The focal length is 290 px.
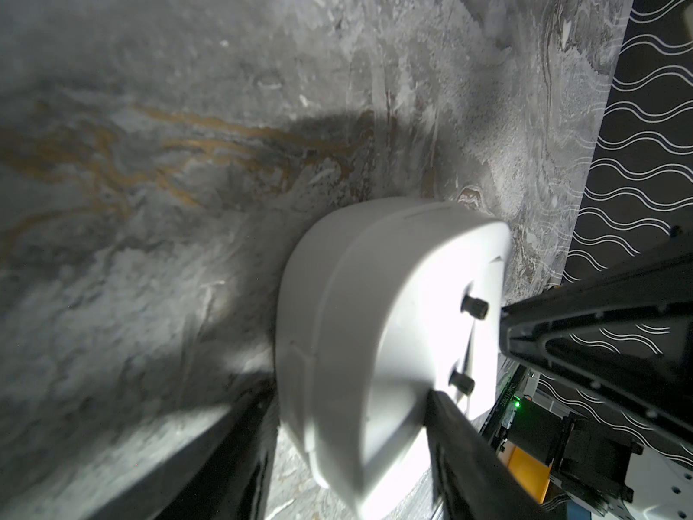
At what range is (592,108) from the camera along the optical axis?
1.104ft

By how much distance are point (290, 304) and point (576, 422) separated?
0.487 m

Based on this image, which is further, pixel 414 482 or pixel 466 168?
pixel 466 168

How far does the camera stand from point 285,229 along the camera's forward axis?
0.080 metres

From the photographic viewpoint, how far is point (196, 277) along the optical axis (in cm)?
6.8

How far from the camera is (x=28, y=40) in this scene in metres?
0.042

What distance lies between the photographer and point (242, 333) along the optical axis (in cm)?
8.1

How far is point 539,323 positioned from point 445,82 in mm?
112

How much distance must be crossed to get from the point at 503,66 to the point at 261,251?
0.152 metres

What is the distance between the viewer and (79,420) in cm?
6.1

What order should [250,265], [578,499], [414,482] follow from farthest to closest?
[578,499] → [414,482] → [250,265]

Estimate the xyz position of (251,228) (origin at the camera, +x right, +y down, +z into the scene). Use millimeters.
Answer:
(-24, -8, 74)

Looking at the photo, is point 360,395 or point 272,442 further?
point 272,442

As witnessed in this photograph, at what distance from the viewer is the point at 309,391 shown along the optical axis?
0.242 feet

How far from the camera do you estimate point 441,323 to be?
0.084 m

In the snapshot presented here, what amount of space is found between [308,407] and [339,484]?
2.2 centimetres

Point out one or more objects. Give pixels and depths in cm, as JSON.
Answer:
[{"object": "alarm", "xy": [371, 337], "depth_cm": 6.4}]

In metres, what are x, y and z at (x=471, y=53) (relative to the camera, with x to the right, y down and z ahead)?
(0.054, -0.083, 0.119)
